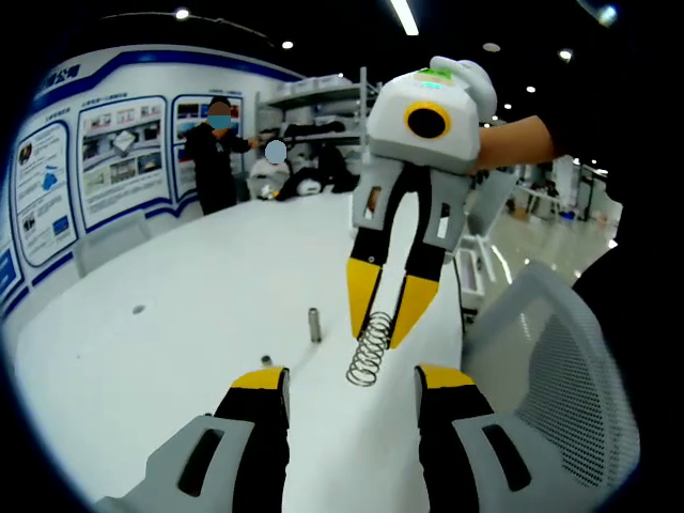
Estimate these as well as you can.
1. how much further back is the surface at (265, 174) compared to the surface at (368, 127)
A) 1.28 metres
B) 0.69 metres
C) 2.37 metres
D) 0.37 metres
A
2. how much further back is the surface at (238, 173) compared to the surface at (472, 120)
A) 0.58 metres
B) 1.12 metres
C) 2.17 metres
C
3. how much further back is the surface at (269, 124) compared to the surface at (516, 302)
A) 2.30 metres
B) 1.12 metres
A
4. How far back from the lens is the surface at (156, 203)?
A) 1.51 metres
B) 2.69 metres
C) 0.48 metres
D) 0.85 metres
A
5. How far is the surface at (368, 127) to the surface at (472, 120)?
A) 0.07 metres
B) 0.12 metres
A
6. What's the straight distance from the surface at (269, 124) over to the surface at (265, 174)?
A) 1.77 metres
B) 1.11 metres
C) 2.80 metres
A
